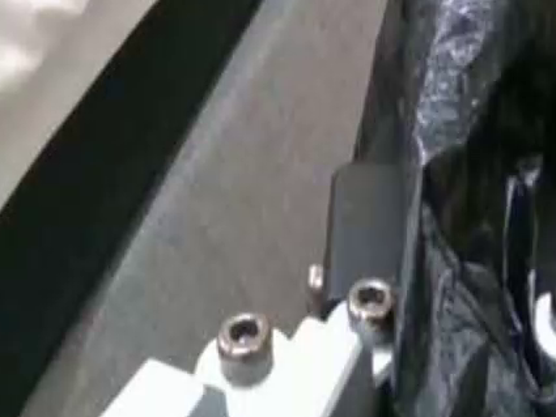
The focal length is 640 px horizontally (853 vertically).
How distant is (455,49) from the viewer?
99 millimetres

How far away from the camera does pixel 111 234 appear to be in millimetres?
378

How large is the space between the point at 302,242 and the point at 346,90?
100 millimetres

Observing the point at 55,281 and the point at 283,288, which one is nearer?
the point at 55,281

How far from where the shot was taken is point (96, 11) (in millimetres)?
311

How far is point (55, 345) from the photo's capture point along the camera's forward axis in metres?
0.356

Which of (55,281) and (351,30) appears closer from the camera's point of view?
(55,281)

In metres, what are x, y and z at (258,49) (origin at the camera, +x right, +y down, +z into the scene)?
(-0.013, -0.084, 0.449)

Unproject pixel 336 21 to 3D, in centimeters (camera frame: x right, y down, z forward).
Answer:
(4.8, -11.2, 50.4)

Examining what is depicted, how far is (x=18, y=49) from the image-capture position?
26.7 cm

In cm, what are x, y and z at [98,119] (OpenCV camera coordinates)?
(-9.4, -3.6, 35.8)

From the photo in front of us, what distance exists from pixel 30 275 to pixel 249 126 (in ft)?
0.541

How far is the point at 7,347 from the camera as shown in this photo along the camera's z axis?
0.331 m

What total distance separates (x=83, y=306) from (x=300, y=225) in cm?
18.2

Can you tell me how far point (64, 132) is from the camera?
34.1cm

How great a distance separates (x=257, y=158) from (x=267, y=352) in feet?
1.206

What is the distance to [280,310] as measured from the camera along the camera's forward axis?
497 millimetres

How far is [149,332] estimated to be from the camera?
40.8 cm

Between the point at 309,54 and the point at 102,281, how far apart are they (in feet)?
0.654

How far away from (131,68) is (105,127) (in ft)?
0.096
